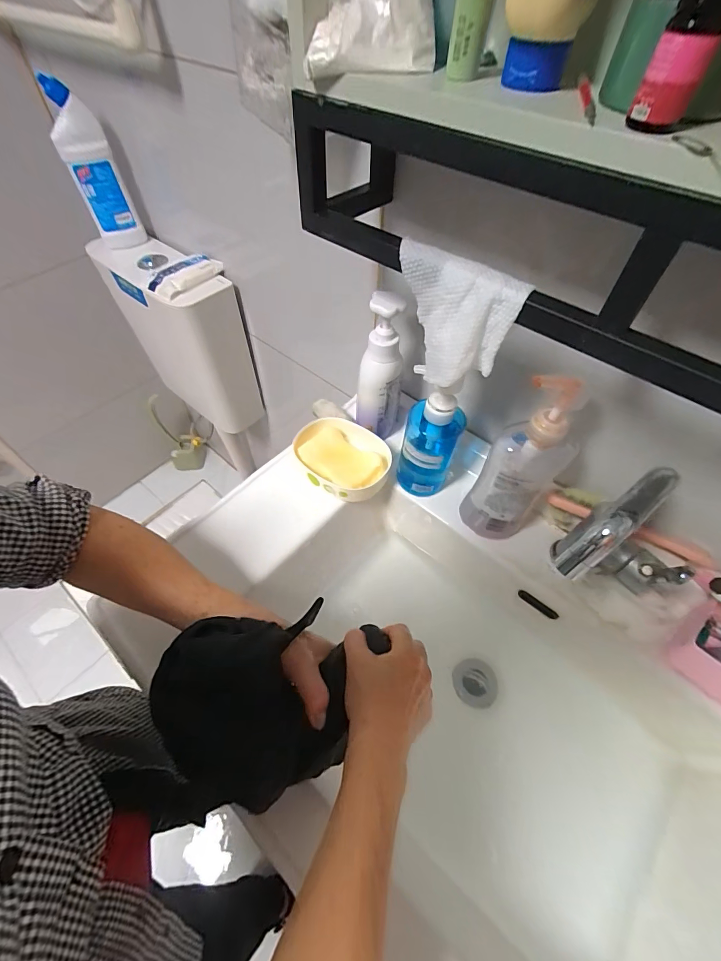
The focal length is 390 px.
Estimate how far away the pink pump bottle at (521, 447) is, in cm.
43.2
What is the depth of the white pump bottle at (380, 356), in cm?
52.3
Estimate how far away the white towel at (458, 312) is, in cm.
33.8
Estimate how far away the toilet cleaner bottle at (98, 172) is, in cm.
71.4
